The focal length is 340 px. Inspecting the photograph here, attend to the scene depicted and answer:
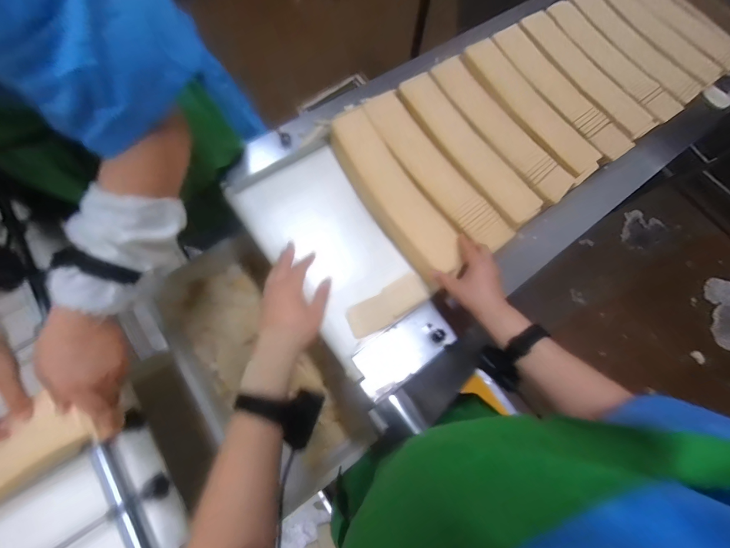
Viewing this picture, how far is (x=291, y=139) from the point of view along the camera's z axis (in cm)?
66.8

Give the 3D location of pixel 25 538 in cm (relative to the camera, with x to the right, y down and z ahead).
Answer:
(-49.9, 38.9, 49.3)

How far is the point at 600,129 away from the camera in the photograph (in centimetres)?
70.0

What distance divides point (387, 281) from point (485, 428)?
0.338 meters

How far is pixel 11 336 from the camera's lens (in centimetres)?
53.5

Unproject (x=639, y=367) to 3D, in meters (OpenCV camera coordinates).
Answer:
(1.272, 0.435, 1.555)

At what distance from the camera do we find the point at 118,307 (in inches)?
14.95

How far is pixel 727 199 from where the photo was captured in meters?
1.564

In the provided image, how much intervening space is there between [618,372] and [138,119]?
2.002 m

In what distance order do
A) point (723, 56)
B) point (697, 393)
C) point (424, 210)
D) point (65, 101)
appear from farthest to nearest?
1. point (697, 393)
2. point (723, 56)
3. point (424, 210)
4. point (65, 101)

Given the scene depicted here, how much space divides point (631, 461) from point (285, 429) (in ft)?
1.082

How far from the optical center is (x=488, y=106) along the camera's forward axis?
684 mm

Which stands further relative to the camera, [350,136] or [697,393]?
[697,393]

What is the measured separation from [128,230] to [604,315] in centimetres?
184.2

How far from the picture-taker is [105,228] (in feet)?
1.133

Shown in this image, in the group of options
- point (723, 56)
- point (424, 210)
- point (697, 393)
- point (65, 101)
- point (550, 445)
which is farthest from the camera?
point (697, 393)

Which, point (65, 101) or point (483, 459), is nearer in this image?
point (483, 459)

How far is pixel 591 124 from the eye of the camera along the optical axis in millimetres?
705

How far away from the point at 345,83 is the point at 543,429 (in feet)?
6.272

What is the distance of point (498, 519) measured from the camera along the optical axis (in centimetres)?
21.5

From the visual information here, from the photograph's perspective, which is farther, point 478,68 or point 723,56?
point 723,56

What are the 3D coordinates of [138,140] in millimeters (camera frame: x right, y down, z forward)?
(-226, -133, 335)

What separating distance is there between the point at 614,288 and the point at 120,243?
72.65 inches
